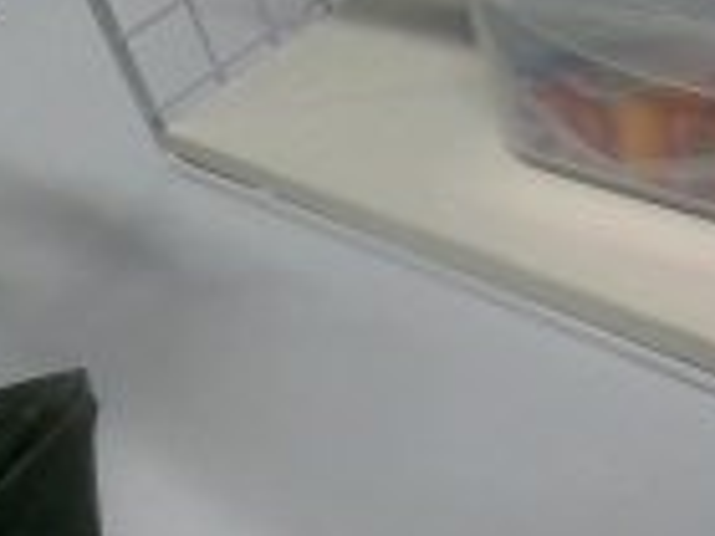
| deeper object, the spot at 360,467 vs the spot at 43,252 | the spot at 43,252 |
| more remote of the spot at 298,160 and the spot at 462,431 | the spot at 298,160 |
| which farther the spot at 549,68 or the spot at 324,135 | the spot at 324,135 |
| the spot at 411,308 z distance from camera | 28.0 centimetres |
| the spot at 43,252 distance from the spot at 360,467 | 15.5 centimetres |
